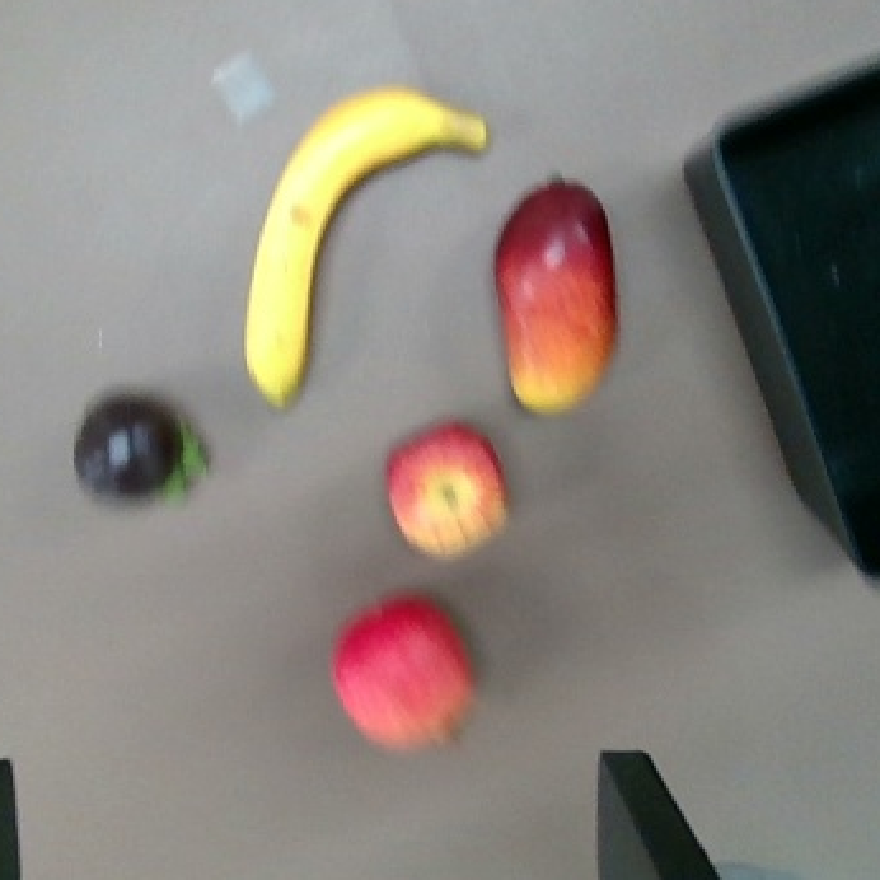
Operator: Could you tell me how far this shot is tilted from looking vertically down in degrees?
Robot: 12
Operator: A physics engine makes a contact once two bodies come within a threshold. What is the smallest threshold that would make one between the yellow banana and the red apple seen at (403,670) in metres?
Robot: 0.124
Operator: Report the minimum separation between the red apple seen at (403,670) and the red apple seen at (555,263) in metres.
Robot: 0.123
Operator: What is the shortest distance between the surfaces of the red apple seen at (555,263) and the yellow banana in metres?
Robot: 0.035
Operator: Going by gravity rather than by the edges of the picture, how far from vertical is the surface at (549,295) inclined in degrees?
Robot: 74
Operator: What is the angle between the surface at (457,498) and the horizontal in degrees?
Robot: 8
